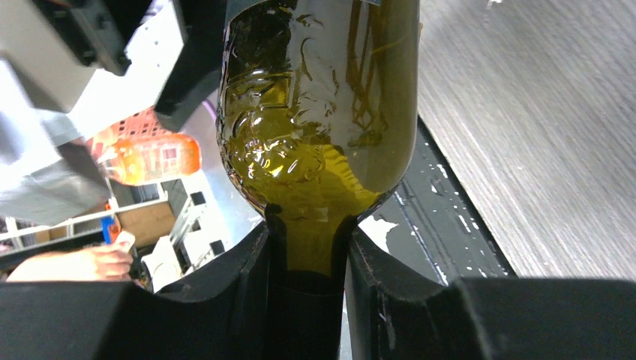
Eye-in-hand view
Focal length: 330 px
| depth at pixel (285, 300) (cm) | 10.9 |
| camera range gap pixel (170, 163) over pixel (510, 314) (cm) | 58.3 |
| pixel (165, 201) distance to camera (cm) | 333.3 |
| closest to lens, pixel (584, 58) or pixel (279, 220) | pixel (279, 220) |
